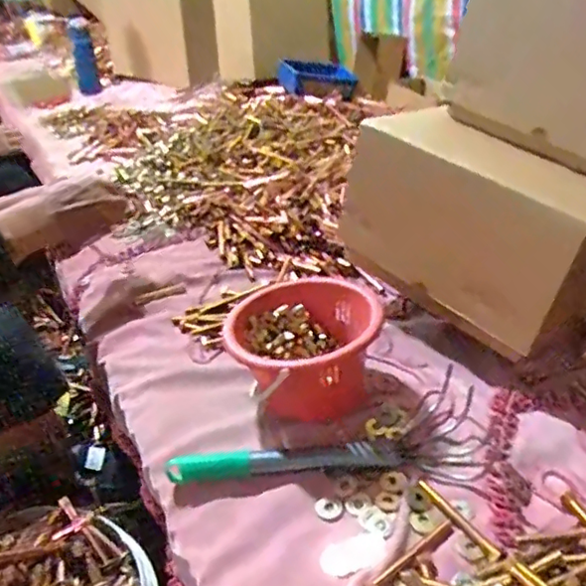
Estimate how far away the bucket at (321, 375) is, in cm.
68.3
